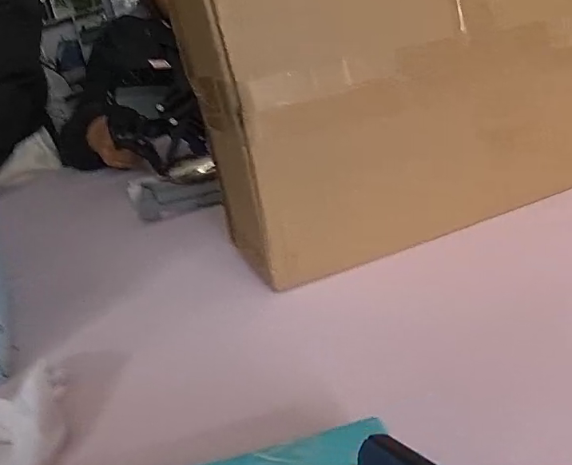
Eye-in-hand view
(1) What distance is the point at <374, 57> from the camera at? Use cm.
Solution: ~41 cm
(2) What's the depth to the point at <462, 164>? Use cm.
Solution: ~47 cm
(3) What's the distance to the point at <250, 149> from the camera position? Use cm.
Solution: ~40 cm
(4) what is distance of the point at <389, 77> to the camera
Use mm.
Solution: ~417 mm
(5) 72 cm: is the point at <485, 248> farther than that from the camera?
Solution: No
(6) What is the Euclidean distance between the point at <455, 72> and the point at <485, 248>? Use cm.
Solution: ~14 cm
